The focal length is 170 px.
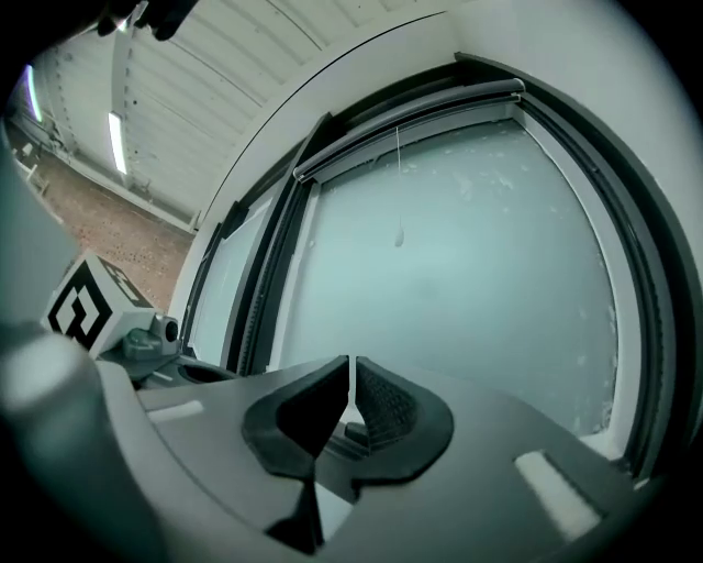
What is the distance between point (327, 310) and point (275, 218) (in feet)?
1.454

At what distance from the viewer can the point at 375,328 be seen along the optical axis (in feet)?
1.047

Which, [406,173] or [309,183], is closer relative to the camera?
[406,173]

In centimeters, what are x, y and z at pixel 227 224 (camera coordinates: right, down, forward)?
(-198.7, -82.1, 228.3)

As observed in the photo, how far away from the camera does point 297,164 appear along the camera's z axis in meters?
0.712

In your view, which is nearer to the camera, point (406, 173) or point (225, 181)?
point (406, 173)

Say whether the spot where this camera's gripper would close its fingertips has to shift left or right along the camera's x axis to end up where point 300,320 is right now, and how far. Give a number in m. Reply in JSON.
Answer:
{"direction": "left", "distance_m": 0.137}

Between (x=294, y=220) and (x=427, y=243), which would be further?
(x=294, y=220)

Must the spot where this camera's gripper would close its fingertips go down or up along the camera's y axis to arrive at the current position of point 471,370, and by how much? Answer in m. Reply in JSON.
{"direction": "down", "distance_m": 0.089}

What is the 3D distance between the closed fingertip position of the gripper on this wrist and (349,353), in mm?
249

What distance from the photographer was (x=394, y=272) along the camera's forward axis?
1.112 ft

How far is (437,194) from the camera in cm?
34.0

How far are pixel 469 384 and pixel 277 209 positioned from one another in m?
0.767

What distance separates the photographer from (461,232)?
11.04 inches

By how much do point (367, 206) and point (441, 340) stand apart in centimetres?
39.7

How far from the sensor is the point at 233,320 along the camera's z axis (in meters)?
0.482

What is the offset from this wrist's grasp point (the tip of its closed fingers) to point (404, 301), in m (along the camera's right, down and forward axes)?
(0.111, -0.003, 0.197)

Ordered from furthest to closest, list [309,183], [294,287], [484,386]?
[309,183], [294,287], [484,386]

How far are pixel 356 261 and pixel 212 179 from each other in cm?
320.3

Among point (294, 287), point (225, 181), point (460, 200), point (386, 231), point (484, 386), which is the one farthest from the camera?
point (225, 181)

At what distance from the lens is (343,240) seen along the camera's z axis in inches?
18.67

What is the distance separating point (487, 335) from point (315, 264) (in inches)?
18.07

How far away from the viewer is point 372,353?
299 millimetres

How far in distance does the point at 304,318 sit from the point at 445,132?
727 mm

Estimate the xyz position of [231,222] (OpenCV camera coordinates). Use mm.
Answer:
(-1948, -864, 2314)

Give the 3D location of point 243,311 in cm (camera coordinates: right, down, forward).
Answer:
(-35.5, 12.2, 49.0)

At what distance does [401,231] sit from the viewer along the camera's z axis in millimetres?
365
